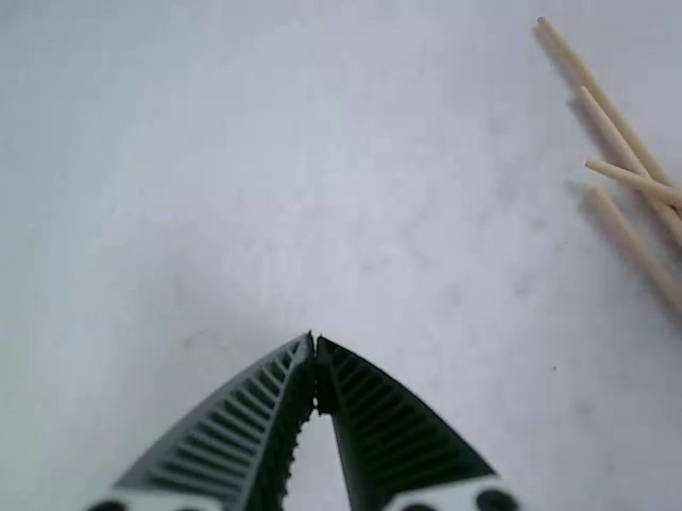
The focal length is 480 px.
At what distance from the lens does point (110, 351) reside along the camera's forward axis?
0.218 meters

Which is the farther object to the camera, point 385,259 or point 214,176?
point 214,176

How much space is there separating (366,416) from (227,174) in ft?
0.576

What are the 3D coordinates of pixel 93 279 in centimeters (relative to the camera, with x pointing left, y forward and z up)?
(12.2, 23.7, -1.2)

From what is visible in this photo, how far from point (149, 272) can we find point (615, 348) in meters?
0.200

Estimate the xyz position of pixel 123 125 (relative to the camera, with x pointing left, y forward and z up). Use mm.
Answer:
(126, 278, 75)

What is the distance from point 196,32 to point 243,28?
3.2 cm

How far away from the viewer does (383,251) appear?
0.207 meters

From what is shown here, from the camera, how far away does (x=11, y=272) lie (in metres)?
0.253

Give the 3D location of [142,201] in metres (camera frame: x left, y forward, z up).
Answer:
(0.104, 0.251, 0.028)

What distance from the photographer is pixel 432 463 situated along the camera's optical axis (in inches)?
3.39

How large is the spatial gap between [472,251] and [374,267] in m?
0.041

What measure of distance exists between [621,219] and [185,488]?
17.8cm

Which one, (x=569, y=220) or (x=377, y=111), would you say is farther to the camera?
(x=377, y=111)

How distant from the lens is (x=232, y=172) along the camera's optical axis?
0.244 metres

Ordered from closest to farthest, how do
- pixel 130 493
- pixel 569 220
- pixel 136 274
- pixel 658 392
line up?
pixel 130 493 → pixel 658 392 → pixel 569 220 → pixel 136 274

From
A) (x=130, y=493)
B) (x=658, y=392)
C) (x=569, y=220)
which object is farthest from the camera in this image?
(x=569, y=220)

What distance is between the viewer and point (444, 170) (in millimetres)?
215

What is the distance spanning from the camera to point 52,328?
0.759ft

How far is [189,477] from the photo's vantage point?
0.266 ft

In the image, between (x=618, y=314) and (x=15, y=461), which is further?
(x=15, y=461)

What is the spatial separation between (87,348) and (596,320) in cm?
21.5

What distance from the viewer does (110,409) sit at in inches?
8.14
